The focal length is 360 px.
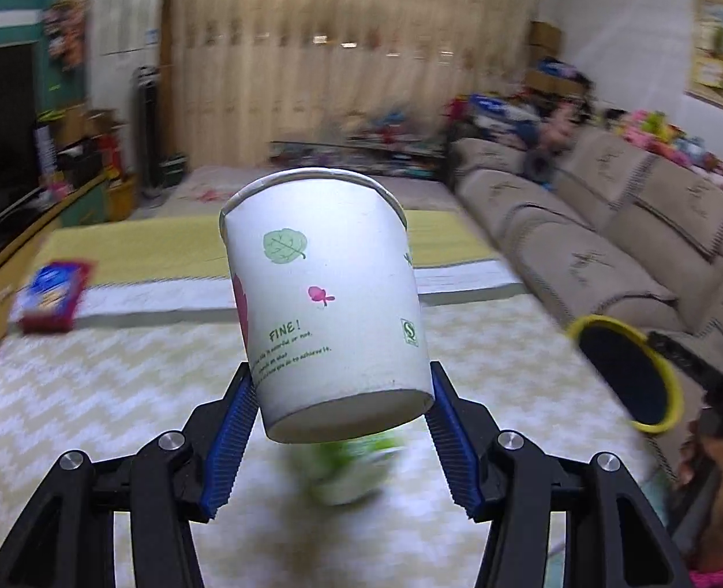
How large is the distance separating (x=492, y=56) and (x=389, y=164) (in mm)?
1363

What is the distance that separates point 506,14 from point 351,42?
136.3 cm

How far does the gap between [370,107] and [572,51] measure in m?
1.825

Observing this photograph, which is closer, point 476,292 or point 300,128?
point 476,292

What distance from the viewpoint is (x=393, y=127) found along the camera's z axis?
2689mm

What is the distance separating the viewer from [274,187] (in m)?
0.108

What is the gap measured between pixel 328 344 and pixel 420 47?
9.852 ft

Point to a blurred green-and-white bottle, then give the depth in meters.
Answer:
(345,477), 0.171 meters

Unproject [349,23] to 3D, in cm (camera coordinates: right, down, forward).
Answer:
(-5.1, -208.2, 216.3)

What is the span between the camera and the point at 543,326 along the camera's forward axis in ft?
1.260

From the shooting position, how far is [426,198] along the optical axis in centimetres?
222.0

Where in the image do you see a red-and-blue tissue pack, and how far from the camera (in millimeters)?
(51, 295), 253 millimeters

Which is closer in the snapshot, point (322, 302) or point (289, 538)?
point (322, 302)

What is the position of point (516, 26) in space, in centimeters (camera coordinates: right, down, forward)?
(135.3, -220.7, 214.3)

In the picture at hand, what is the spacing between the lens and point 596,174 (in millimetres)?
1670

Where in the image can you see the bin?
(677,397)

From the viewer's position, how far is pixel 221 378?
26.2 cm

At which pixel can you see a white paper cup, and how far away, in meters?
(328,298), 0.094 meters

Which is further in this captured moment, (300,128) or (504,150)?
(300,128)

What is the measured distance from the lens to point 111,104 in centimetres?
170.1

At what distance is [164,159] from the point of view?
216.2 centimetres
